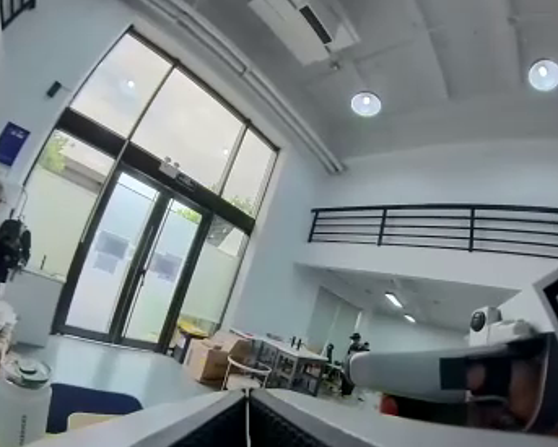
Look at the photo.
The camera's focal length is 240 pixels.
- range to pixel (124, 95): 10.3 feet.
- pixel (430, 280) distance from viewpoint: 11.9 feet.
- greater camera distance (pixel (241, 106), pixel (117, 106)): Pixel (241, 106).
